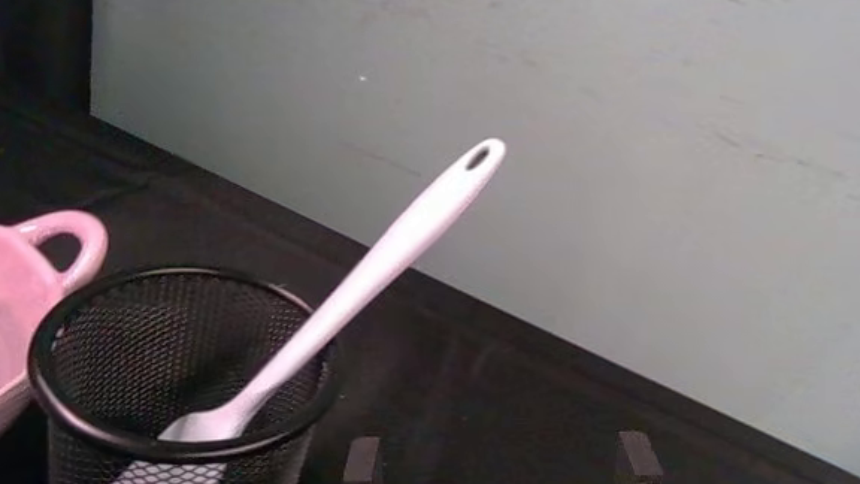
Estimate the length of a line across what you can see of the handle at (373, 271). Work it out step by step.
True size ≈ 13.6 cm
Opposite edges: (235, 410), (502, 143)
Apparent size = √((502 - 235)² + (410 - 143)²) = 378 px
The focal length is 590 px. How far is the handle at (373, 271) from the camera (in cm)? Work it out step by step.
Depth = focal length · true size / apparent size = 590 · 13.6 / 378 = 21.2 cm
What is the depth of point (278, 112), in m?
0.790
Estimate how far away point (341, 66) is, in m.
0.741
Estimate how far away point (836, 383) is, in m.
0.704
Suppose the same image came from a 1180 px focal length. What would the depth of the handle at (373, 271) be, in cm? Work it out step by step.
Depth = focal length · true size / apparent size = 1180 · 13.6 / 378 = 42.5 cm
